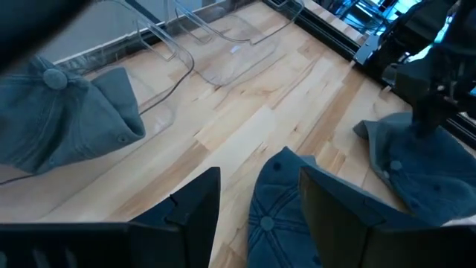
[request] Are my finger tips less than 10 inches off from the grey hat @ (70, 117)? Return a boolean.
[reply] true
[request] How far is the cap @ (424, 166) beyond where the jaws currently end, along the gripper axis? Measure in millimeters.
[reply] It's 271 millimeters.
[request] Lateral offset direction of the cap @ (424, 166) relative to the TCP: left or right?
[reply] Right for the cap @ (424, 166).
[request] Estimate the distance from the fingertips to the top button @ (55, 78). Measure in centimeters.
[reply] 18.8 centimeters from the fingertips.
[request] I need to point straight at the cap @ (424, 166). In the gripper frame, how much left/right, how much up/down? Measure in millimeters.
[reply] You'd move 305 millimeters right and 131 millimeters down.
